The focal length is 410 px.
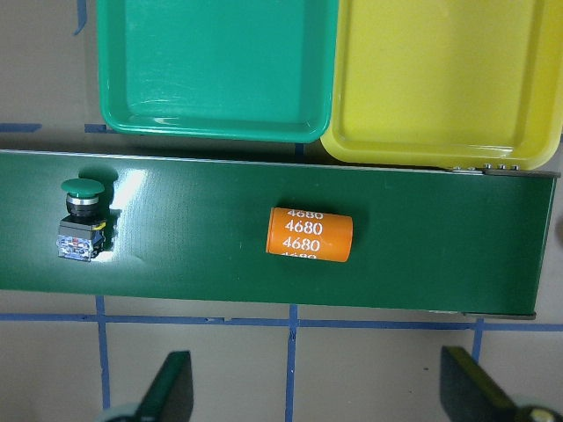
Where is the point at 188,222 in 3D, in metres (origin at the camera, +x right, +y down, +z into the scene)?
(-0.098, 0.012, 0.426)

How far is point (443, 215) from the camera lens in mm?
420

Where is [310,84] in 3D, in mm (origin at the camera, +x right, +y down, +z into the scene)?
(30, -139, 451)

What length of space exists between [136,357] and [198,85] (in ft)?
1.156

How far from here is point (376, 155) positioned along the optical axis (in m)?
0.448

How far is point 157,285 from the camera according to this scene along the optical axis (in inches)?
17.26

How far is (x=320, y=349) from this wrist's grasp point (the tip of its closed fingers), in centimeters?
38.8

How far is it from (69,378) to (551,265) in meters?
0.634

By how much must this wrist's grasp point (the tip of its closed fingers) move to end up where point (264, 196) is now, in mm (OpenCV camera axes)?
(-31, -73, 260)

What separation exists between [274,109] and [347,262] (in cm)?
18.8

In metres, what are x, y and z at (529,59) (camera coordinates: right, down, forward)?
(0.272, -0.168, 0.450)

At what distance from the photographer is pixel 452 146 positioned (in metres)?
0.472

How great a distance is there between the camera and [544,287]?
0.507 meters

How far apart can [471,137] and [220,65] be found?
11.67 inches

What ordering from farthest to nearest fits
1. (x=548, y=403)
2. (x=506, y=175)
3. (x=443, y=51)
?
(x=548, y=403) > (x=443, y=51) > (x=506, y=175)

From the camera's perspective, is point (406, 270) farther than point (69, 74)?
No

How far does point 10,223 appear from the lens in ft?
1.403

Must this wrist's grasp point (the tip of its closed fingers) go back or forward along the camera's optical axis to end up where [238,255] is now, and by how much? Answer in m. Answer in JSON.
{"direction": "forward", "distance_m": 0.272}

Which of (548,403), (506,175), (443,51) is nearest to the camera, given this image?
(506,175)

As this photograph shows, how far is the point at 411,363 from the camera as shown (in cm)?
53.1

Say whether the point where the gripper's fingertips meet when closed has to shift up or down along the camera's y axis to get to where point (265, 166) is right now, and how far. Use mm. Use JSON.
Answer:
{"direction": "up", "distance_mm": 103}

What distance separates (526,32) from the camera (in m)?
0.446

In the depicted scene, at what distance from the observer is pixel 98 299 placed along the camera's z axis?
514 mm

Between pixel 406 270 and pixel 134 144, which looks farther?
pixel 134 144

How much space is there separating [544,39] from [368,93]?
19.7 cm

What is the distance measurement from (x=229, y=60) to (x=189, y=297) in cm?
26.4
